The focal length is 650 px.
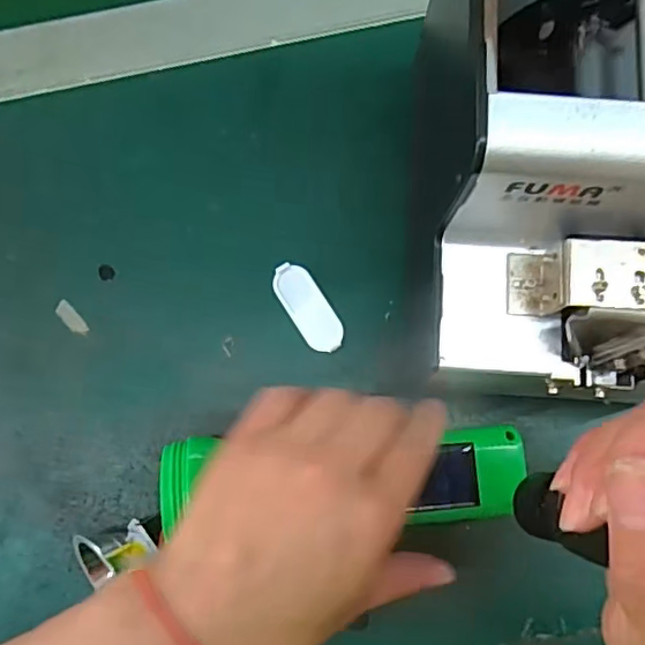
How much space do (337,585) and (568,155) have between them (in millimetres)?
159

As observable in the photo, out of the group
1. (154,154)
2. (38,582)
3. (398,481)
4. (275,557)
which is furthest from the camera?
(154,154)

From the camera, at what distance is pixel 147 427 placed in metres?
0.33

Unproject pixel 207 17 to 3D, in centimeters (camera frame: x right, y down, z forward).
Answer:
(-6.5, -17.2, 37.3)

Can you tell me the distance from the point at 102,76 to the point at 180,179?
0.254 ft

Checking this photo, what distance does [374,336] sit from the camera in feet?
1.11

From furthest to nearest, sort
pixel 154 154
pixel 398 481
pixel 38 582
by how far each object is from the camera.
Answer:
pixel 154 154
pixel 38 582
pixel 398 481

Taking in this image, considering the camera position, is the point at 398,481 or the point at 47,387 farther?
the point at 47,387

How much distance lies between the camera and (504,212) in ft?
0.86

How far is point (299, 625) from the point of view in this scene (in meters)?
0.21

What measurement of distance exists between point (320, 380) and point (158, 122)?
0.17m

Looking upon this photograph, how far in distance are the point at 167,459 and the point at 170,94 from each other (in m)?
0.21

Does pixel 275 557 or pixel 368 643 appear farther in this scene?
pixel 368 643

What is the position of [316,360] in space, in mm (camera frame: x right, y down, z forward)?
(-3, 20, 333)

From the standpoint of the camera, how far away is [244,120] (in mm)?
369

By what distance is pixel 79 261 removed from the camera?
0.34m

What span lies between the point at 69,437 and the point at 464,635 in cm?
21.8

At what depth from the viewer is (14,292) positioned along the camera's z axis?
33.8 centimetres

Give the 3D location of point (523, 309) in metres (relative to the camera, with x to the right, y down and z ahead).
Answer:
(0.080, -0.005, 0.260)

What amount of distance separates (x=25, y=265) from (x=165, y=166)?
91mm

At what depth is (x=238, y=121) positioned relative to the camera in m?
0.37

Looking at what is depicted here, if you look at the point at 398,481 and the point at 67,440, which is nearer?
the point at 398,481

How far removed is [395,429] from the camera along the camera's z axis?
0.26 m
